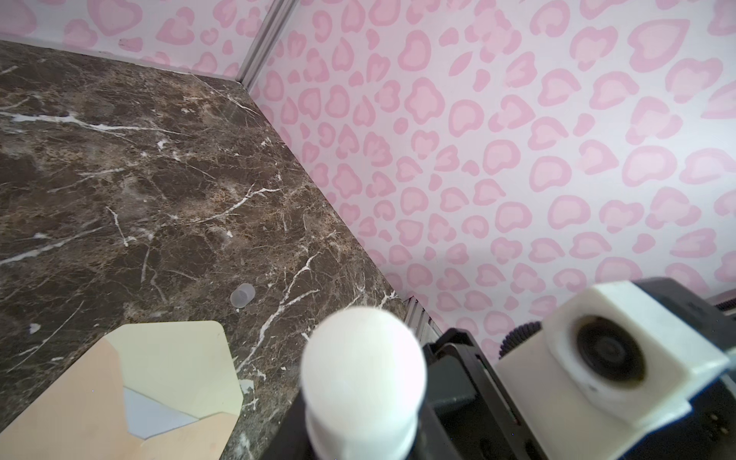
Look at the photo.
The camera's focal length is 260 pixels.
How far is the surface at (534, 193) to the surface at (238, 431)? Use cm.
64 cm
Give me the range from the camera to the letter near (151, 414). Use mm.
251 mm
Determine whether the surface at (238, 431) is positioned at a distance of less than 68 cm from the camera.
yes
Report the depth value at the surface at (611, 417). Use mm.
92 mm
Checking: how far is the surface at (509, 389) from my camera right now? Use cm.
13 cm
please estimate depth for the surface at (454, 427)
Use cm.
12 cm
